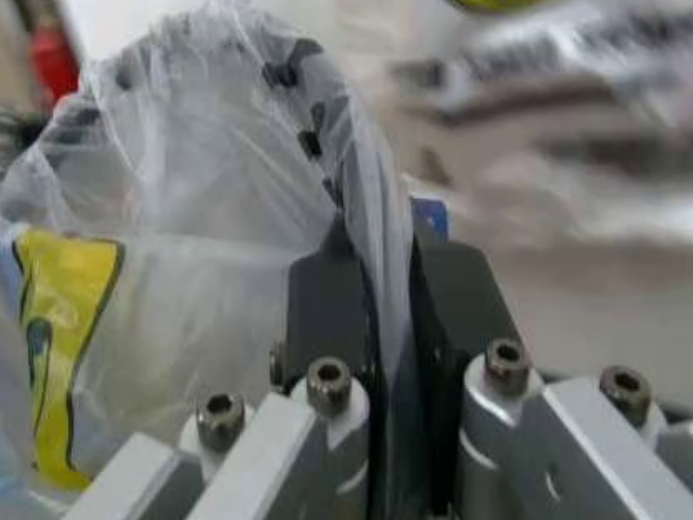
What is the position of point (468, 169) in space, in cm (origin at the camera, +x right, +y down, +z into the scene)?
(9.8, -5.6, 44.2)

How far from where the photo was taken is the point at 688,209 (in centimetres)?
38.8

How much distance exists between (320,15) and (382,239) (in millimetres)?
466

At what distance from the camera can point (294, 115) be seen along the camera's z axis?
0.436 feet

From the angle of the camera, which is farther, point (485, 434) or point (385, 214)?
point (385, 214)

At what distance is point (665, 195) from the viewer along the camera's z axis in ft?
1.291

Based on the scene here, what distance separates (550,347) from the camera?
53.9 cm

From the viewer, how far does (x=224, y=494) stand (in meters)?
0.065

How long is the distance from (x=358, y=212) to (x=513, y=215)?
13.77 inches

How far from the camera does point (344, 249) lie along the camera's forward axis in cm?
11.7

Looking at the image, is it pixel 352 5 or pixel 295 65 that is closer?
pixel 295 65

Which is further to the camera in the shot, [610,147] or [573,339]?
[573,339]

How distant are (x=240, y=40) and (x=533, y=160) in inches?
12.92

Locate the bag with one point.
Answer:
(205, 215)

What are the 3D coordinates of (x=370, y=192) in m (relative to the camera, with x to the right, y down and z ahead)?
(0.005, -0.011, 0.115)

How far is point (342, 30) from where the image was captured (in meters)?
0.470

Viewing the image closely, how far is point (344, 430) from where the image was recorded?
8.4cm

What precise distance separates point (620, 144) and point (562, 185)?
0.045 m
